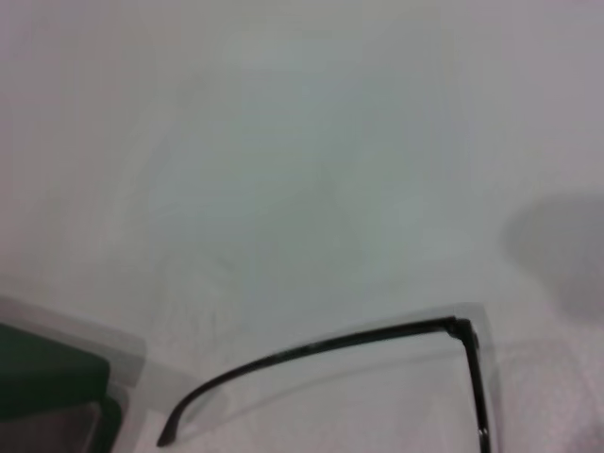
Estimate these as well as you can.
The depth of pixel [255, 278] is 268 millimeters.
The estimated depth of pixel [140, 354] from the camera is 269 millimeters.
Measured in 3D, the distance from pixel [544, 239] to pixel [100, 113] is 253 millimeters.
